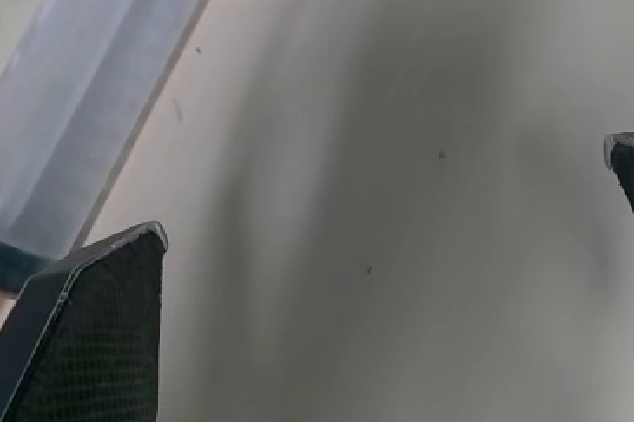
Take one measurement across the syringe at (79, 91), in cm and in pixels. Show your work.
Real span ≈ 3.8 cm
Edge pixels: (13, 55), (136, 123)
Span in the image = √((136 - 13)² + (123 - 55)²) = 141 px
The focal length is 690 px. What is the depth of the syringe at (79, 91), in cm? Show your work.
Depth = focal length × real span / span in the image = 690 × 3.8 / 141 = 18.6 cm
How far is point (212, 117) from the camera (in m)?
0.18
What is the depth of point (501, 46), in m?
0.18
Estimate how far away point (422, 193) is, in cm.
17.0
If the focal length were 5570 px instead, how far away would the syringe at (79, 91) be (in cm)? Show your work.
Depth = focal length × real span / span in the image = 5570 × 3.8 / 141 = 150.1 cm
